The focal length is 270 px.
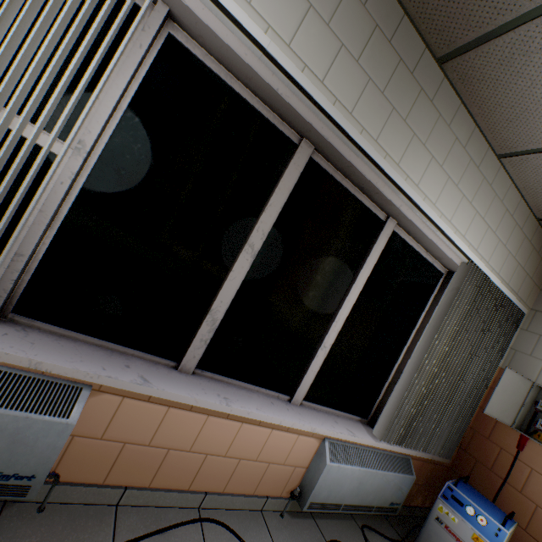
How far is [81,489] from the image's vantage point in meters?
1.40

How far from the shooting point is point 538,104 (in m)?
1.73

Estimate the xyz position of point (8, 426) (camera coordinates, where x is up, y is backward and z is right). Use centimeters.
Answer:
(-63, -110, -107)

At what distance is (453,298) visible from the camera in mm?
2207

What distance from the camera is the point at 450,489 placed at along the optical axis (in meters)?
2.27

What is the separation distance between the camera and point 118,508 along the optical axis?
148 cm

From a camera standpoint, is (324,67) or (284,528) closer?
(324,67)

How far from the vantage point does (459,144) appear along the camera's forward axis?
2.07 m

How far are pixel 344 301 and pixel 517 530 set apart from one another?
2.73 m

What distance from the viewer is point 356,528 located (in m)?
2.28

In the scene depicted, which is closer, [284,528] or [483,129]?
[284,528]

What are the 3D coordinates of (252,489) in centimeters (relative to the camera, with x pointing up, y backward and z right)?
(-153, -191, -13)

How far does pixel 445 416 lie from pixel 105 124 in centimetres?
337

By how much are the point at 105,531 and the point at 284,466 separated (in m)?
1.13

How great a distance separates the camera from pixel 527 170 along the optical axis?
2234mm

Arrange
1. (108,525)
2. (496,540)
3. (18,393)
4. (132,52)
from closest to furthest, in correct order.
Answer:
(18,393) < (132,52) < (108,525) < (496,540)

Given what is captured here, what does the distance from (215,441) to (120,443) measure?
540mm

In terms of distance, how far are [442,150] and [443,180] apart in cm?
22

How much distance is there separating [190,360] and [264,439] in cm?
78

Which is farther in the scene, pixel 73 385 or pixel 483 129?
pixel 483 129

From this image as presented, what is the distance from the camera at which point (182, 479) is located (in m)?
1.66

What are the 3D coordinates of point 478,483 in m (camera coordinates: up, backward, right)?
(-2.19, -2.79, 2.14)

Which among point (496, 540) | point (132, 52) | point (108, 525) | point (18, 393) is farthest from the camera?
point (496, 540)
